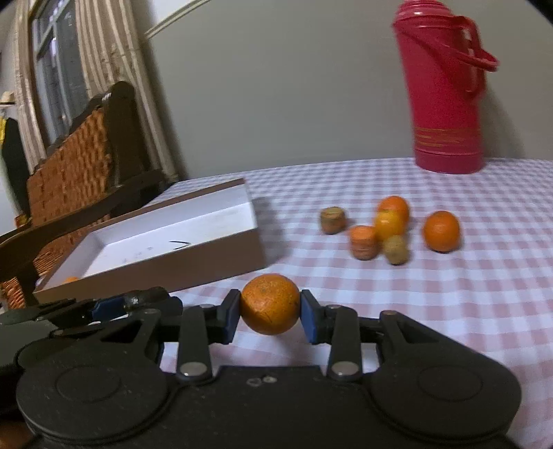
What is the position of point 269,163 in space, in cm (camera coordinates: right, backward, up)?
(-0.4, -67.6, 19.0)

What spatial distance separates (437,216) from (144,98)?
832 mm

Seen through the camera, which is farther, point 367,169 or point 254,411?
point 367,169

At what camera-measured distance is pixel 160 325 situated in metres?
0.086

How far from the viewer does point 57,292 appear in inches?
9.31

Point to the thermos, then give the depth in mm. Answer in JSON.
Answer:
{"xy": [444, 86], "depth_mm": 296}

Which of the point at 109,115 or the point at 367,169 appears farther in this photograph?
the point at 109,115

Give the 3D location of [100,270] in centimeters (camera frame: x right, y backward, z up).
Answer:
(-26.9, -34.1, -5.9)

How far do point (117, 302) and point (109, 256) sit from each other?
250 mm

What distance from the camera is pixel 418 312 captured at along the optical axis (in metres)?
0.160

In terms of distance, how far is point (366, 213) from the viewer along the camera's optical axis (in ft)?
1.032

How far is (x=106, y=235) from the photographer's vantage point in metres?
0.424

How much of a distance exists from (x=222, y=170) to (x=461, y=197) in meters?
0.635

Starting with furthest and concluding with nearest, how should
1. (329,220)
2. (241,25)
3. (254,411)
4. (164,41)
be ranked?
(164,41) → (241,25) → (329,220) → (254,411)

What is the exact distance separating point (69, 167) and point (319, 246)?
1059 mm

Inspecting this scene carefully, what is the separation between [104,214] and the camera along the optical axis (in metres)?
0.577

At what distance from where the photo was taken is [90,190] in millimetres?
715

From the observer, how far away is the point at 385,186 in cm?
37.9
